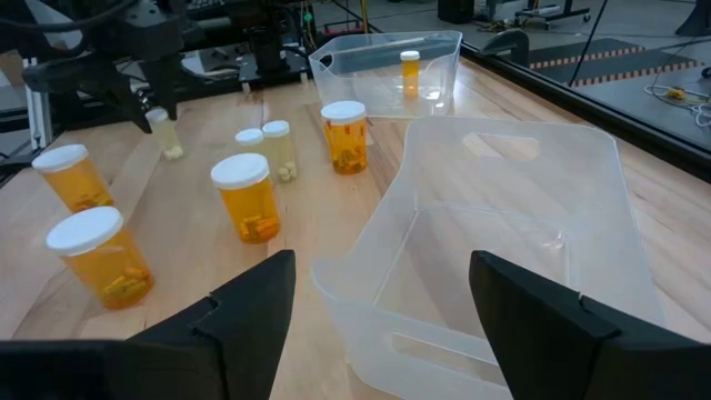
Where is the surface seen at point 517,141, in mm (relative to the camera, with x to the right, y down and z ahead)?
(127, -47, 279)

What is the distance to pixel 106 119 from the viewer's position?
0.595 meters

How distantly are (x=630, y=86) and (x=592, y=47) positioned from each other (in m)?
0.973

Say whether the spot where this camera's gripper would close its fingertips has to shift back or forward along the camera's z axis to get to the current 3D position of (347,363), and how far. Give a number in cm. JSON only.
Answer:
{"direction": "forward", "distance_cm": 10.3}

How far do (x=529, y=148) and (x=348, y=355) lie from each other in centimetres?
20.3

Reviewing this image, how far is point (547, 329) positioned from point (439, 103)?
1.463ft

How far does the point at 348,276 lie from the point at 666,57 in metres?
4.014

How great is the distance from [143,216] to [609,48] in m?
4.133

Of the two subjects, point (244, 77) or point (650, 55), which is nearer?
point (244, 77)

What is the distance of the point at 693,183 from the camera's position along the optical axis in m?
0.317

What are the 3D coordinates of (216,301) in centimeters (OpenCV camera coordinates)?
(-2.7, 2.0, 7.1)

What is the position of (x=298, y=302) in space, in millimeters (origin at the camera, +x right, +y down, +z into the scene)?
(-38, 70, 252)

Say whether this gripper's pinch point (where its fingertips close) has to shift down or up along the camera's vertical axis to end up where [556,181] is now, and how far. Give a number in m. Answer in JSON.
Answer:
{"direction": "up", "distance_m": 0.034}

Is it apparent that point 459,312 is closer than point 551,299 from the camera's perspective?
No

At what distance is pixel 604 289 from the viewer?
0.692 feet

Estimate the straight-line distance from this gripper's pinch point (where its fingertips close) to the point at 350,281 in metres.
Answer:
0.118

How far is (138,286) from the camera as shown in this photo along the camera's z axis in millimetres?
268

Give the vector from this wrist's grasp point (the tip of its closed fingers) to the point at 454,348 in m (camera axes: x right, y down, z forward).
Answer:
(0.029, 0.039, 0.032)

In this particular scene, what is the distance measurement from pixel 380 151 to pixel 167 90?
0.832 ft

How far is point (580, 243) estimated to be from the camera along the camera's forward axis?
0.263 meters

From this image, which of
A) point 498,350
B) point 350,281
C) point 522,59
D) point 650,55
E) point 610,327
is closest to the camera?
point 610,327

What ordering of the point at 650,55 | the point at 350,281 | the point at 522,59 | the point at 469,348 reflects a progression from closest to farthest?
1. the point at 469,348
2. the point at 350,281
3. the point at 522,59
4. the point at 650,55

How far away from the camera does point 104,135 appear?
1.841ft

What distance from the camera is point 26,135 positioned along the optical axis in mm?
582

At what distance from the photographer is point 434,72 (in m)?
0.461

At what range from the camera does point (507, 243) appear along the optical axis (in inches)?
11.01

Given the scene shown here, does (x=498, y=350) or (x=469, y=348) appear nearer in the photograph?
(x=498, y=350)
